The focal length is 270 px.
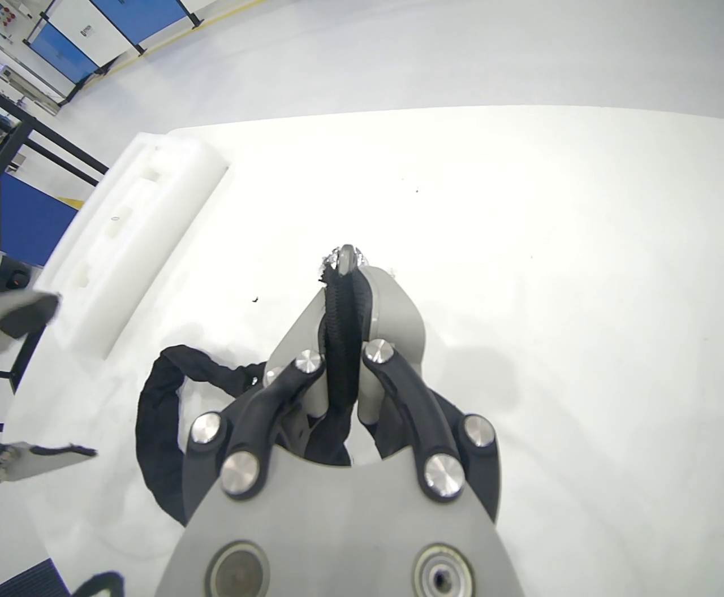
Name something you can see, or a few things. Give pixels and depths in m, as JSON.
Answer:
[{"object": "sleeve", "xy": [342, 340], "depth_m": 0.106}]

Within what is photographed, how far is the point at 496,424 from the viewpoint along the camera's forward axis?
16.0 centimetres

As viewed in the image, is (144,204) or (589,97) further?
(589,97)

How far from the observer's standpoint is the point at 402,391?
77 mm

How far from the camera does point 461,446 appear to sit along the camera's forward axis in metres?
0.067

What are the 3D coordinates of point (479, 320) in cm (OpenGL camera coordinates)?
(9.3, -1.9, -18.5)

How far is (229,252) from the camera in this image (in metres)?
0.306

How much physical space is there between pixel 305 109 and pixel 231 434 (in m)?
1.700

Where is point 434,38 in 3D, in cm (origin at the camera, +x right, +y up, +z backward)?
(42.8, 123.3, -120.9)

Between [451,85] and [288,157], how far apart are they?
1149 mm

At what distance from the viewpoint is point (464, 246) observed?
0.206 metres

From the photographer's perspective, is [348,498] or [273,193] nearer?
[348,498]

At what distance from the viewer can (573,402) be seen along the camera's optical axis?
0.488 ft

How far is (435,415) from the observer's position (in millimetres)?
70

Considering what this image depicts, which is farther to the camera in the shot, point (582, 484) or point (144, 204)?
point (144, 204)

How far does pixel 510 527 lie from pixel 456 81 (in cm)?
142.4

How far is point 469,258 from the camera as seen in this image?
20.2cm

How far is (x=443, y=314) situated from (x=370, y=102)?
1382 mm
